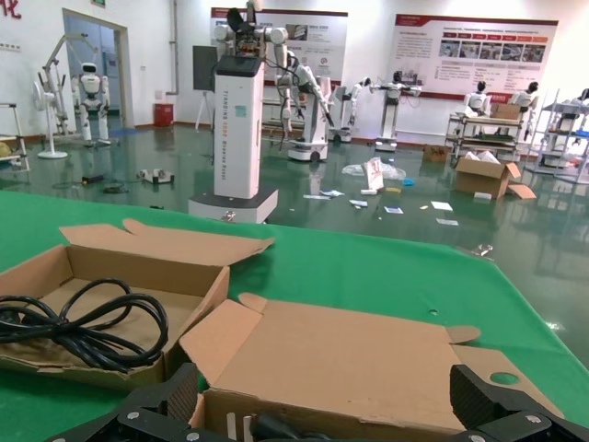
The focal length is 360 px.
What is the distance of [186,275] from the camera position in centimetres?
50.2

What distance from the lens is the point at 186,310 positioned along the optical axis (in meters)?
0.474

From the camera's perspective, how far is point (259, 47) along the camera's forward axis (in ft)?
8.352

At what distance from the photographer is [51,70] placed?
515.2 cm

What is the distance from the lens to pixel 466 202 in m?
4.233

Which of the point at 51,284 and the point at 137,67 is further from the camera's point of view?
the point at 137,67

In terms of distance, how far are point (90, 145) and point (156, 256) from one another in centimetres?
617.2

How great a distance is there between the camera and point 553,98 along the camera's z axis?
6368 millimetres

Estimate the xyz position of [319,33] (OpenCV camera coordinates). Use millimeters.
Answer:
(441, -3587, 6783)

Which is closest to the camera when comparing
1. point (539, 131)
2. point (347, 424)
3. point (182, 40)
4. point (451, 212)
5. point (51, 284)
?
point (347, 424)

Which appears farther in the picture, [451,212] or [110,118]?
[110,118]

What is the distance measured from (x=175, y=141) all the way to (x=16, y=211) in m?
6.162

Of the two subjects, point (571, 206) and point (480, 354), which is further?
point (571, 206)

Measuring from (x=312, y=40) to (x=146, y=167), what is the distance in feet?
13.599

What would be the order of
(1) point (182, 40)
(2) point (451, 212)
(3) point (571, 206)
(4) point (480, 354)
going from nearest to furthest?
(4) point (480, 354)
(2) point (451, 212)
(3) point (571, 206)
(1) point (182, 40)

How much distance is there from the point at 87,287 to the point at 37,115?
19.741 ft

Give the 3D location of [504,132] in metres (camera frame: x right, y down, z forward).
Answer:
(3.624, -1.584, 6.219)

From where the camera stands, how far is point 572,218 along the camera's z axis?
3946 mm

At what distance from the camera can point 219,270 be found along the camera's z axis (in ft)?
1.614

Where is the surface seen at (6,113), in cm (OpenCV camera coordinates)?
(-357.6, -135.2, 440.2)

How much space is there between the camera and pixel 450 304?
53.9cm

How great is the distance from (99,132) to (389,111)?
16.859 feet

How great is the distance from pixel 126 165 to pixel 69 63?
2232 millimetres
